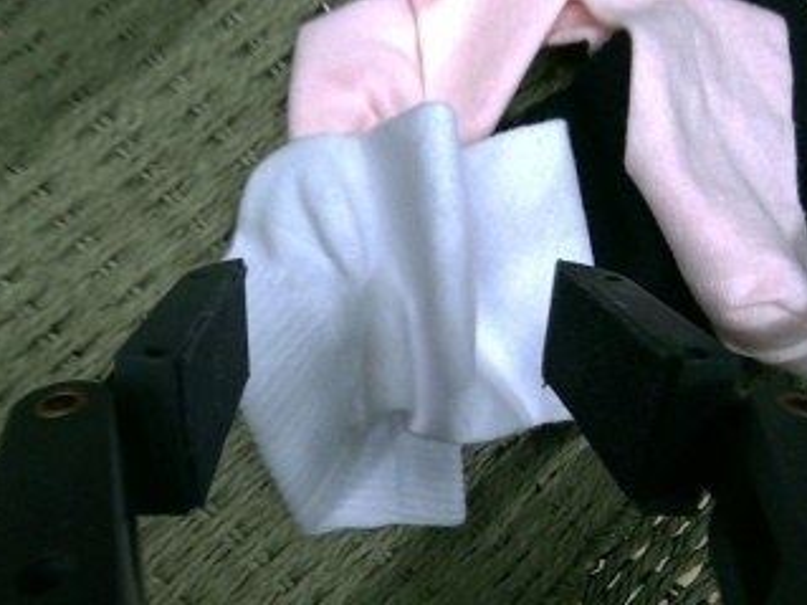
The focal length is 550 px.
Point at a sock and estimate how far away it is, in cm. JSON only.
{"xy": [403, 234], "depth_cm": 14.2}
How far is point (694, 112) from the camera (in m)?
0.155
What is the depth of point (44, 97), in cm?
16.6
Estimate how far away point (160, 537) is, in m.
0.167
